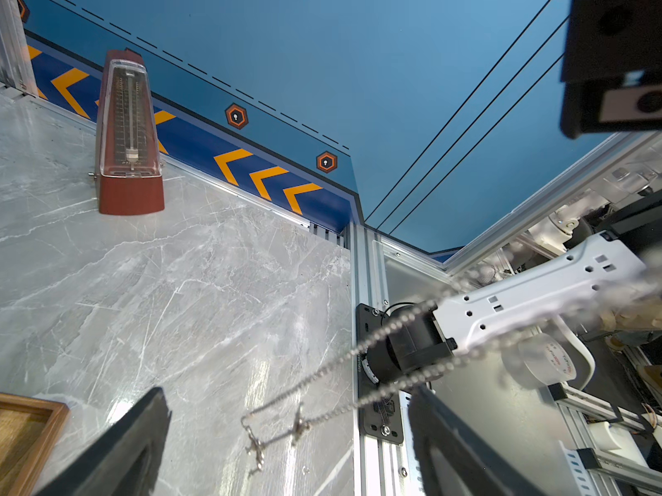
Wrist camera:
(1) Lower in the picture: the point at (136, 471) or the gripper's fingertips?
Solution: the point at (136, 471)
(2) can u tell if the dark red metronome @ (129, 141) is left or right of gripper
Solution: left
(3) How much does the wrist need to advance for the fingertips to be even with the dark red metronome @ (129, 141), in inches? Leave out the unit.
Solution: 13.0
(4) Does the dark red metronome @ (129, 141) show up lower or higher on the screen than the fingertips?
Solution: higher
